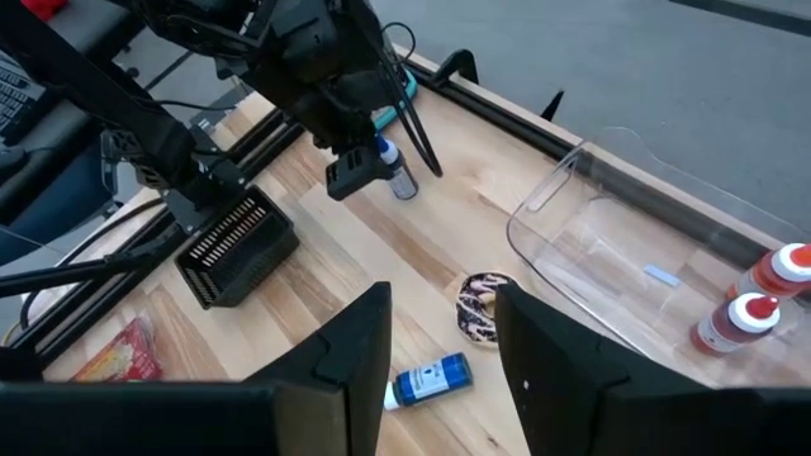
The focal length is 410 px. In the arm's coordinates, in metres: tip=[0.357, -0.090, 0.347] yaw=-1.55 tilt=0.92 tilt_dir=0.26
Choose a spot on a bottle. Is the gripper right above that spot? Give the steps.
Bottle: pixel (444, 375)
Where the gripper would land: (524, 423)
Gap right in the image ≈ -0.071 m
Gap up in the image ≈ 0.043 m
Image right, in the arm's axes = (cos(yaw), sin(yaw)) = (cos(-1.55), sin(-1.55)) = (0.021, -1.000)
Image up, in the arm's axes = (-sin(yaw), cos(yaw)) = (1.000, 0.021)
Move = gap right × image right + gap up × image up = -0.071 × (0.021, -1.000) + 0.043 × (1.000, 0.021) = (0.042, 0.072) m
Target = tip + move = (0.357, -0.090) + (0.042, 0.072) = (0.399, -0.018) m
Distance to move = √(0.042² + 0.072²) = 0.083 m
Lined up (within 0.02 m)? 0.083 ≥ 0.02, so no
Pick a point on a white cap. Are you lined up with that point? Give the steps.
White cap: pixel (755, 324)
Where the gripper would land: (524, 423)
Gap right in the image ≈ 0.181 m
Gap up in the image ≈ 0.054 m
Image right, in the arm's axes = (cos(yaw), sin(yaw)) = (cos(-1.55), sin(-1.55)) = (0.021, -1.000)
Image up, in the arm's axes = (-sin(yaw), cos(yaw)) = (1.000, 0.021)
Move = gap right × image right + gap up × image up = 0.181 × (0.021, -1.000) + 0.054 × (1.000, 0.021) = (0.058, -0.180) m
Target = tip + move = (0.357, -0.090) + (0.058, -0.180) = (0.415, -0.270) m
Distance to move = √(0.058² + (-0.180)²) = 0.189 m
Lined up (within 0.02 m)? 0.189 ≥ 0.02, so no
